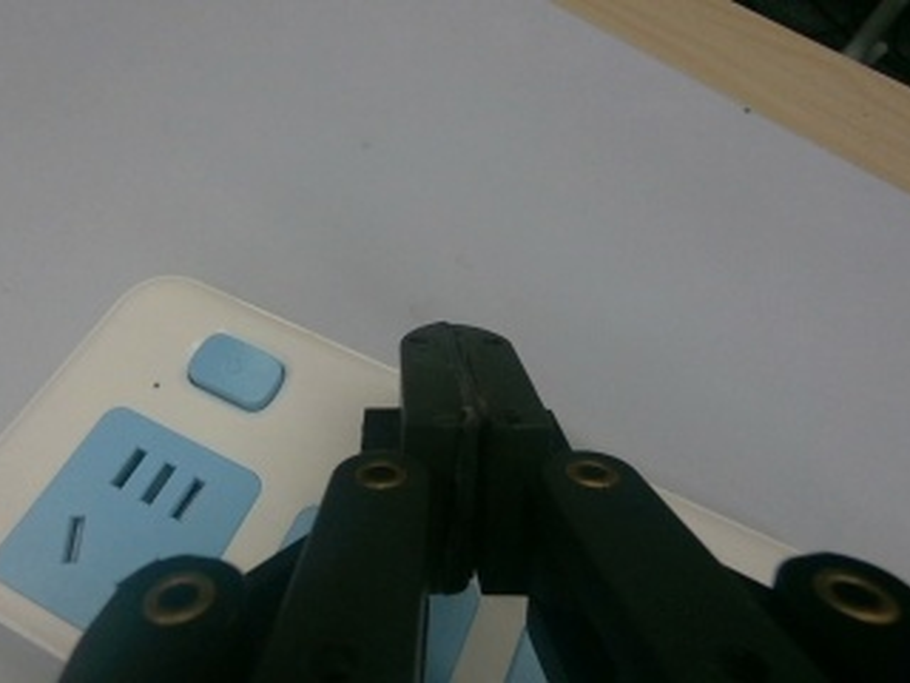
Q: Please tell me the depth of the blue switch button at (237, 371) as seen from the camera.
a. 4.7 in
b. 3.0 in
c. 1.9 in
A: a.
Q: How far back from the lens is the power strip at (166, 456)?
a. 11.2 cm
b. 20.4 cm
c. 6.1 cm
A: a.
